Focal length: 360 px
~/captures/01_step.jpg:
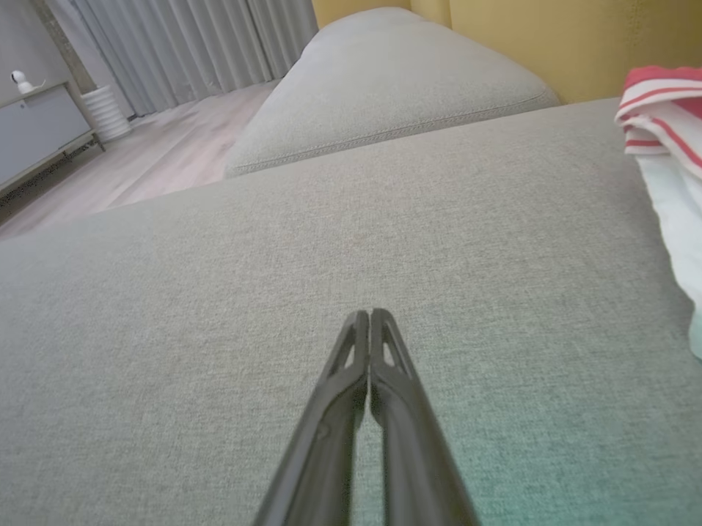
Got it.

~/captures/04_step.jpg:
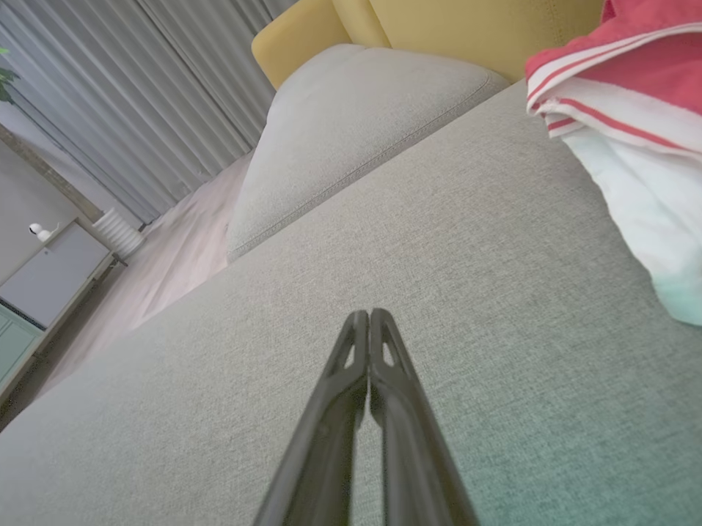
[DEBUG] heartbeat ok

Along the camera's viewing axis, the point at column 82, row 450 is 29.1 cm out.
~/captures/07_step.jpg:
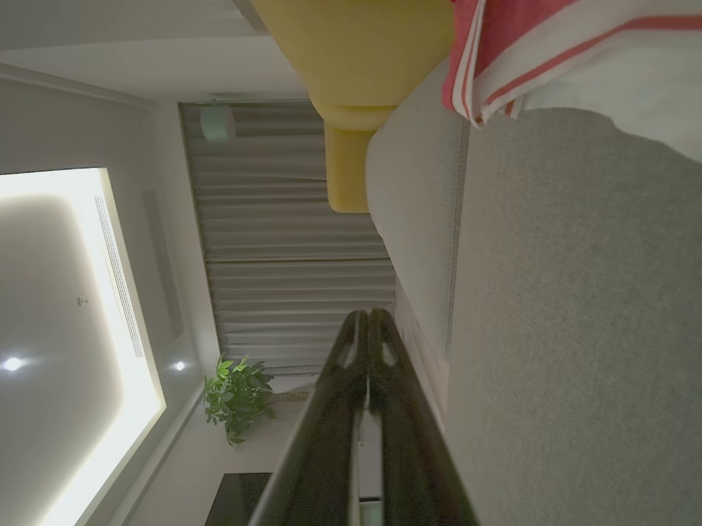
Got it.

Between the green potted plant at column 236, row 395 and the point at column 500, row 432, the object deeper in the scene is the green potted plant at column 236, row 395.
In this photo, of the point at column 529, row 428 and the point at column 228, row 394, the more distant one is the point at column 228, row 394.
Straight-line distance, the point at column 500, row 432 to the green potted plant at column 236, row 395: 347.1 cm.
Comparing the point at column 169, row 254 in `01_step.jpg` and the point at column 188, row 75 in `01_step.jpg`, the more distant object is the point at column 188, row 75 in `01_step.jpg`.
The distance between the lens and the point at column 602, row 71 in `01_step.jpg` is 48.2 cm.
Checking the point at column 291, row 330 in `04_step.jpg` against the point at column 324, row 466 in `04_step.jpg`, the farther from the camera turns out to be the point at column 291, row 330 in `04_step.jpg`.
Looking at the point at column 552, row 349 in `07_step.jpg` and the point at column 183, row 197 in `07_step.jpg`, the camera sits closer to the point at column 552, row 349 in `07_step.jpg`.
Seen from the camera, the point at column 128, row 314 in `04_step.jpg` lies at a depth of 193.8 cm.
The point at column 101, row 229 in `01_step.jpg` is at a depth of 37.0 cm.
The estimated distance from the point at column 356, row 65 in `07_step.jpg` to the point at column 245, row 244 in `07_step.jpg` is 319.6 cm.
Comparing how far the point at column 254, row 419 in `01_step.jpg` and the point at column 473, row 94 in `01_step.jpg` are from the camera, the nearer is the point at column 254, row 419 in `01_step.jpg`.
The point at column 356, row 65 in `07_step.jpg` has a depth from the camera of 82.7 cm.
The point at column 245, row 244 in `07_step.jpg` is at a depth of 381.7 cm.
